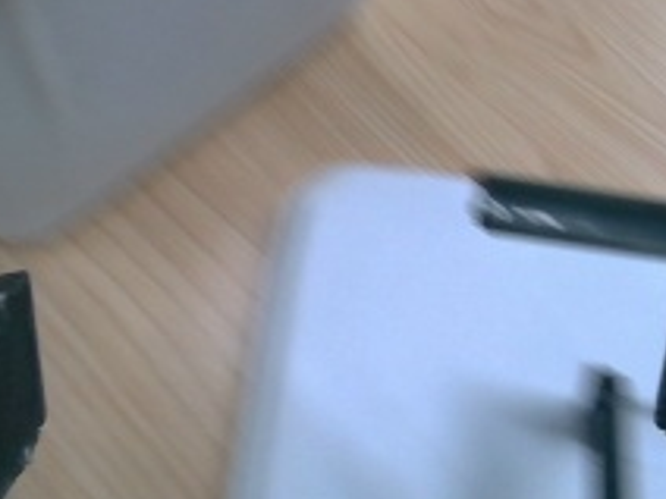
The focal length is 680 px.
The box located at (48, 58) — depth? Depth: 0.149 metres.
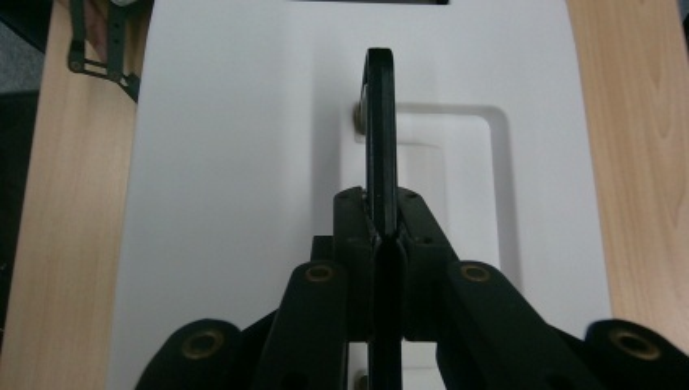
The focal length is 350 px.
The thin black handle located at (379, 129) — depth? Depth: 0.091 metres.
